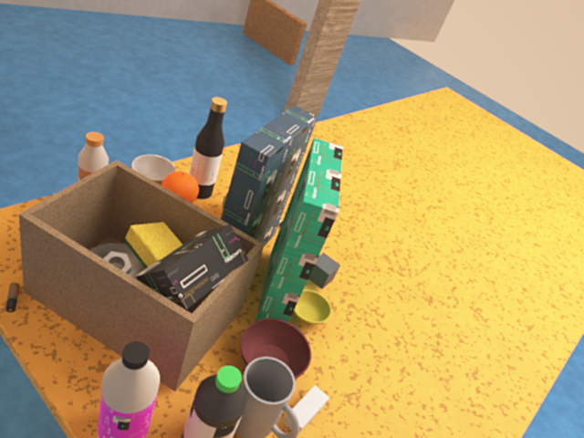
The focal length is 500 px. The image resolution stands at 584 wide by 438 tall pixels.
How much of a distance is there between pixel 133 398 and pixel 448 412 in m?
0.558

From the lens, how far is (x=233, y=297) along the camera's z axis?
799mm

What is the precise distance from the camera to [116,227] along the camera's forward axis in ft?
3.077

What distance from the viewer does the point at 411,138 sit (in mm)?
1676

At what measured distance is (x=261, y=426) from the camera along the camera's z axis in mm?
715

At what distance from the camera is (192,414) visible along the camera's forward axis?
65.3 centimetres

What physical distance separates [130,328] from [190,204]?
0.719ft

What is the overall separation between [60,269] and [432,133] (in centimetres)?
136.9

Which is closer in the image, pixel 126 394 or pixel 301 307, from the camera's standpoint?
pixel 126 394

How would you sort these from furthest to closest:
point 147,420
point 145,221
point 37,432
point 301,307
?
point 37,432
point 301,307
point 145,221
point 147,420

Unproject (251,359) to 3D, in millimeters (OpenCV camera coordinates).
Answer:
(-68, 235, 836)

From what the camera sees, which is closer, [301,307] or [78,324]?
[78,324]

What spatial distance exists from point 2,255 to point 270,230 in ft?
1.596

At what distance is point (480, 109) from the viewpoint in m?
2.074

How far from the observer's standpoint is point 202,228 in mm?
841

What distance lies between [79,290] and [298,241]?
1.088 ft

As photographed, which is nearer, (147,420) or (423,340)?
(147,420)

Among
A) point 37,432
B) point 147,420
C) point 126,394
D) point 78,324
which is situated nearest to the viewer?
point 126,394

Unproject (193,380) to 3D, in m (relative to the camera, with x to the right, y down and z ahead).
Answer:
(-0.153, 0.253, 0.783)

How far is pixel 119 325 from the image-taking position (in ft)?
2.419

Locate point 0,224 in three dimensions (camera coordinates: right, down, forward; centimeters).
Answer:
(-52.5, 1.1, 90.3)

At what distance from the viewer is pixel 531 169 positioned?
177.1 centimetres

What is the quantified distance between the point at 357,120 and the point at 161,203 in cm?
96.1
